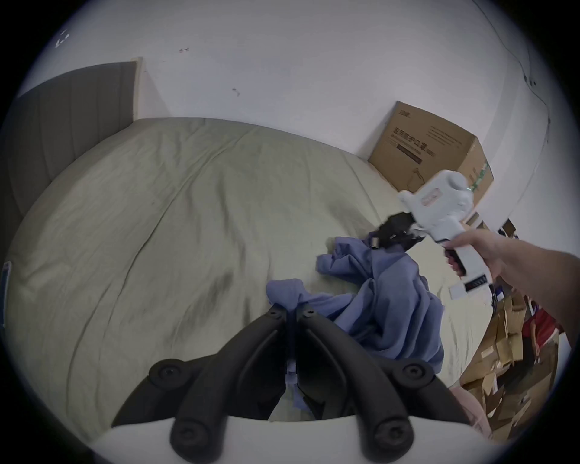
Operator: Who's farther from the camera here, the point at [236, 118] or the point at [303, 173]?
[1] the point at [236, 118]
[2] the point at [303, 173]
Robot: 1
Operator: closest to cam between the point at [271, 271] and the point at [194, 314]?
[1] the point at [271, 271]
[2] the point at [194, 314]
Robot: 2
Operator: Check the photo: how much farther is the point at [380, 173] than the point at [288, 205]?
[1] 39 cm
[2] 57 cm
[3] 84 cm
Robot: 2
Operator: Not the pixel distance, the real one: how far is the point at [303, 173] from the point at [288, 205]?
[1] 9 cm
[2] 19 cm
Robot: 2
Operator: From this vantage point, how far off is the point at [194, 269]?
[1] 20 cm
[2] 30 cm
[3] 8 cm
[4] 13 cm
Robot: 1
